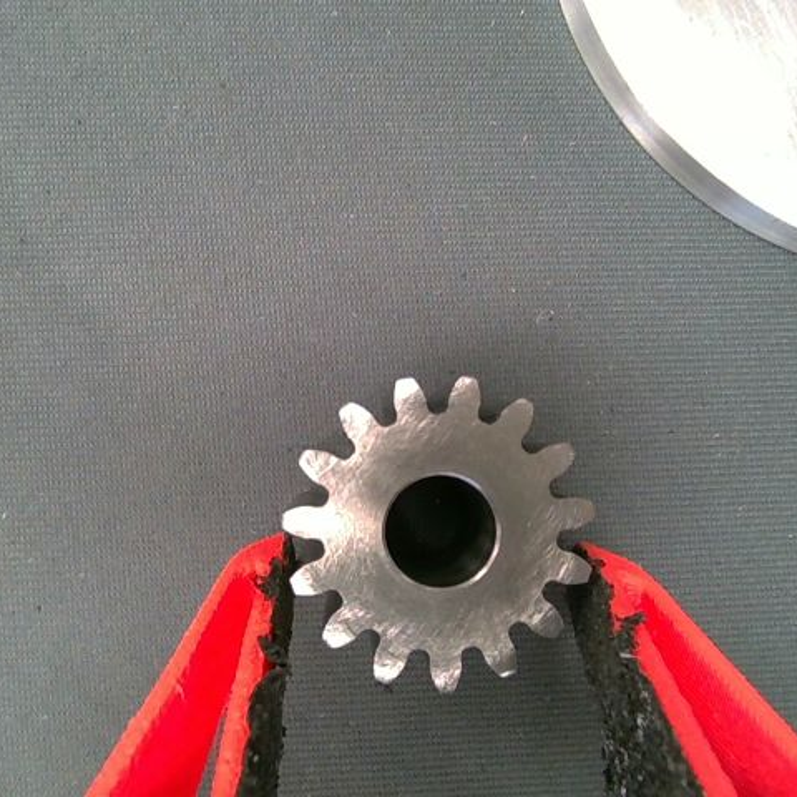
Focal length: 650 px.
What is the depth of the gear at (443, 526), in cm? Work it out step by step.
Physical size ~ 4.0 cm
Edges: (325, 640), (524, 450)
Apparent size = sqrt((524 - 325)**2 + (640 - 450)**2) = 275 px
Distance = focal length * physical size / apparent size = 650 * 4.0 / 275 = 9.5 cm
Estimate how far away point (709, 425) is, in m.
0.11
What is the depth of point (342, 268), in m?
0.11
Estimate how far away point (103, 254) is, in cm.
10.8
